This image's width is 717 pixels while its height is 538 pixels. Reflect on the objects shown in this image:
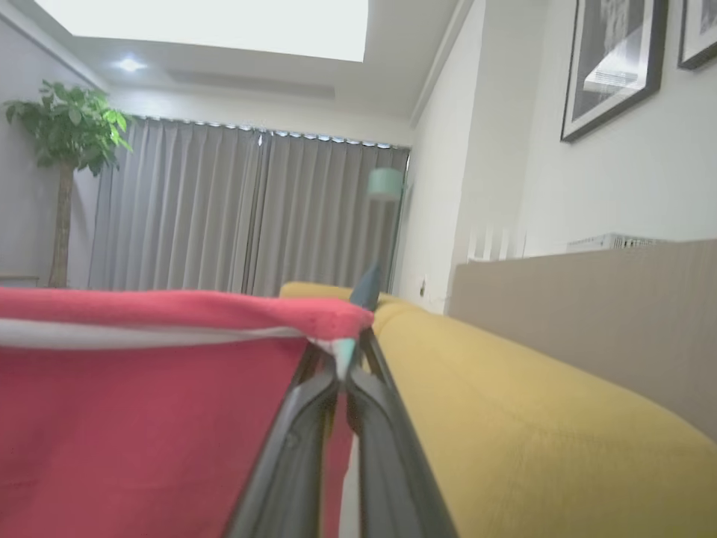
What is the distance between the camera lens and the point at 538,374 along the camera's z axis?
50.1 centimetres

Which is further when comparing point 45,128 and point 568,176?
point 45,128

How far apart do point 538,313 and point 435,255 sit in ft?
3.610

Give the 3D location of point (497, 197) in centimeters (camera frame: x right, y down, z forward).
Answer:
(61.9, -31.4, 170.4)

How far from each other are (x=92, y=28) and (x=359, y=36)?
1915mm

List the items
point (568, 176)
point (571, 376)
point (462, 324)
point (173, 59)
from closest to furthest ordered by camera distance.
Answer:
point (571, 376)
point (462, 324)
point (568, 176)
point (173, 59)

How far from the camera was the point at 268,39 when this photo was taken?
2571 mm

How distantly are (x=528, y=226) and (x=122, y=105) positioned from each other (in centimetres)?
382.0

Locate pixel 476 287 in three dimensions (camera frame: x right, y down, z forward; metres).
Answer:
(0.439, 0.071, 1.394)

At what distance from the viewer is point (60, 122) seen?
2.681m

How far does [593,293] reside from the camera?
2.412ft

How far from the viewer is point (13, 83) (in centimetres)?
251.9

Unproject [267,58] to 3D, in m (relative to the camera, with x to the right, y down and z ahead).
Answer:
(-0.719, -1.643, 2.967)

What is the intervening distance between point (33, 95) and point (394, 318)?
3.277 m

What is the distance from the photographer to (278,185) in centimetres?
360.0

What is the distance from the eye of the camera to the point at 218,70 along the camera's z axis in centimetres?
318.9

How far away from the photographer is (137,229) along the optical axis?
3.511 meters

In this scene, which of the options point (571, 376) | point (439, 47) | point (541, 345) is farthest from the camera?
point (439, 47)

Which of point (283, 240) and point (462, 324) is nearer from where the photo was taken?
point (462, 324)

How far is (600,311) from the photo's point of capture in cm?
70.5

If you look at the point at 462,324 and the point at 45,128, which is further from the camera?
the point at 45,128

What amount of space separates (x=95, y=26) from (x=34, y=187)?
4.229 feet

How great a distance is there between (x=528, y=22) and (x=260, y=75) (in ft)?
7.261
